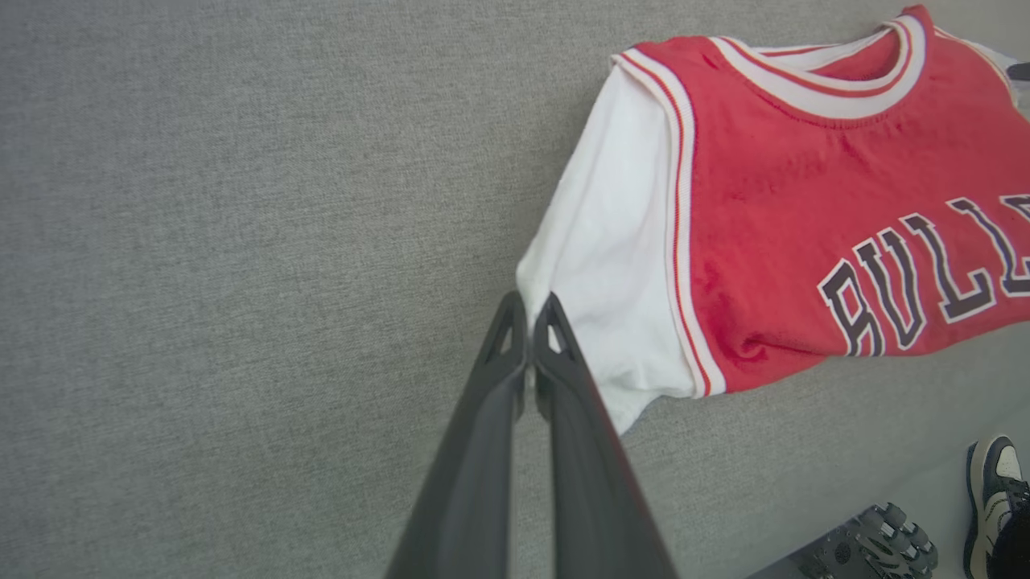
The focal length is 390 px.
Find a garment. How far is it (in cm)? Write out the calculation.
Position in the image: (777, 163)
Opposite edges: (730, 38), (815, 364)
Size in the image = √((815 − 730)² + (364 − 38)²) = 337 px
Actual size ≈ 17.0 cm
Depth = focal length × actual size ÷ size in the image = 390 × 17.0 ÷ 337 = 19.7 cm
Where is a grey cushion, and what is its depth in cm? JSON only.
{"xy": [284, 159], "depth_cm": 16.1}
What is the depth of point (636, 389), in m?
0.171
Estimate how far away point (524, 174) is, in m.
0.182
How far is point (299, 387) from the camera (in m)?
0.153
